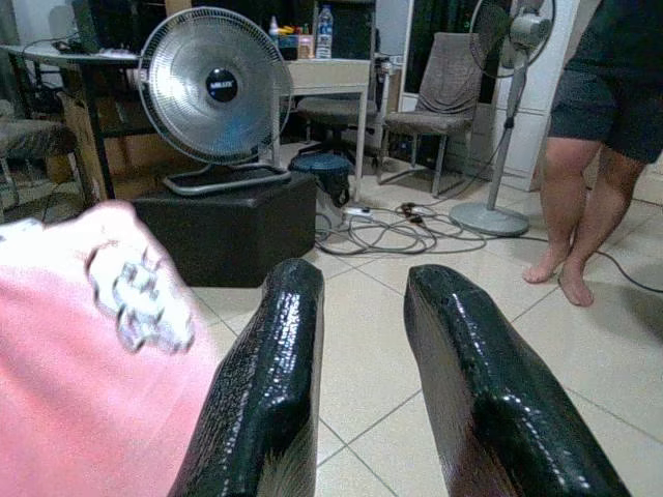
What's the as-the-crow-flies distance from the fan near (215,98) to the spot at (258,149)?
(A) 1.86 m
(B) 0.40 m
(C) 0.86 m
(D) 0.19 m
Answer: D
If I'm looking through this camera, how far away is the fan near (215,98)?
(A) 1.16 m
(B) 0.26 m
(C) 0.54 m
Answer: A
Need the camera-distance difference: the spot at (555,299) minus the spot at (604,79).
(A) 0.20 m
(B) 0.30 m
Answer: A
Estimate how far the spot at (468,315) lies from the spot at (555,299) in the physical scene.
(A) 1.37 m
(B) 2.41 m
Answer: A
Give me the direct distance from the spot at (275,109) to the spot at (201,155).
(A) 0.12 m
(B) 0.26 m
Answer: B
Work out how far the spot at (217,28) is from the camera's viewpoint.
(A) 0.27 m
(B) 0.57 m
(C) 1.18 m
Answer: C
